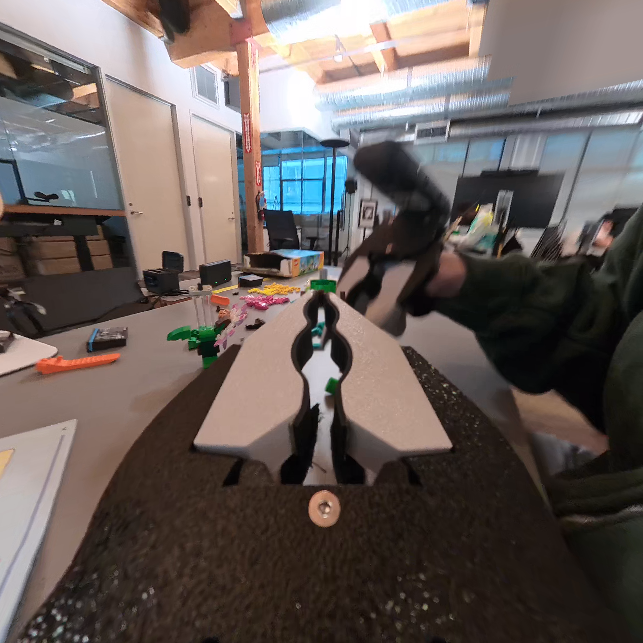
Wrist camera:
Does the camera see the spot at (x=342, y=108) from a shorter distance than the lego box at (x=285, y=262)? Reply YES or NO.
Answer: NO
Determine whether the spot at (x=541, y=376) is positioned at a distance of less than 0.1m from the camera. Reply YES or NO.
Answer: NO
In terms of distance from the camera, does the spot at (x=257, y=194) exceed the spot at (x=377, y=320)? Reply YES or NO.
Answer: YES
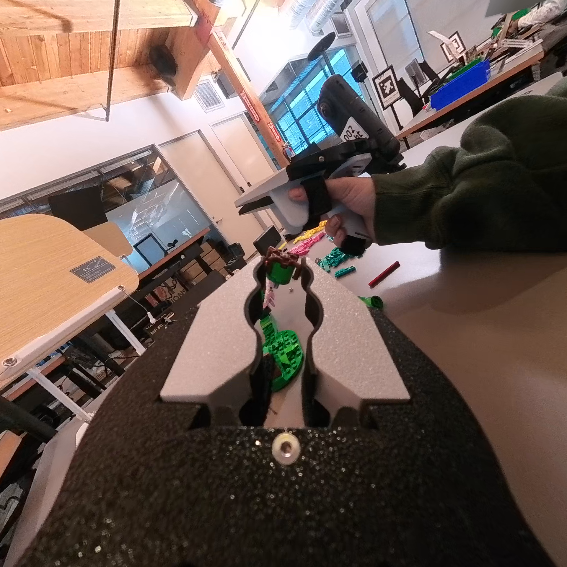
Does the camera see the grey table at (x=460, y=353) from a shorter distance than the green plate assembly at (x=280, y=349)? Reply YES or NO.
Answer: YES
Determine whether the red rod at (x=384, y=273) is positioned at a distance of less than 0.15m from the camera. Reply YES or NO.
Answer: NO
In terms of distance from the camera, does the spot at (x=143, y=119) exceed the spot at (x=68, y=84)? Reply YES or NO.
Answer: YES
